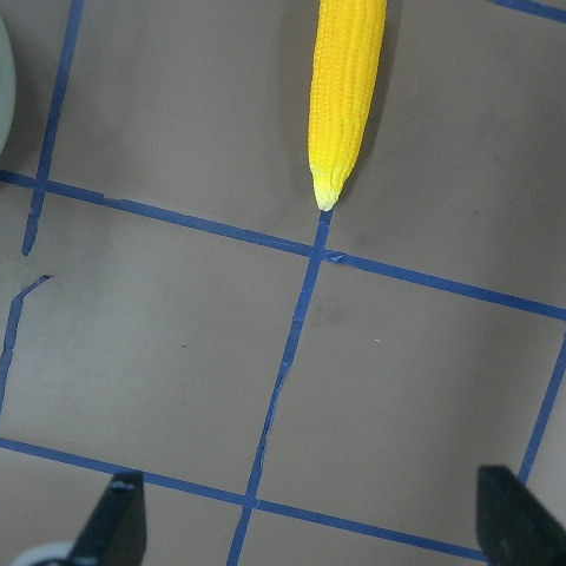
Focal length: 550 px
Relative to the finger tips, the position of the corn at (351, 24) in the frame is higher.
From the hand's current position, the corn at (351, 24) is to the right.
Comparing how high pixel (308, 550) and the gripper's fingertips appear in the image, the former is lower.
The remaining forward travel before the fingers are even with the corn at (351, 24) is 27.0 cm.
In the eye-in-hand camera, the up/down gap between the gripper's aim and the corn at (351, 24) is 22.5 cm up.
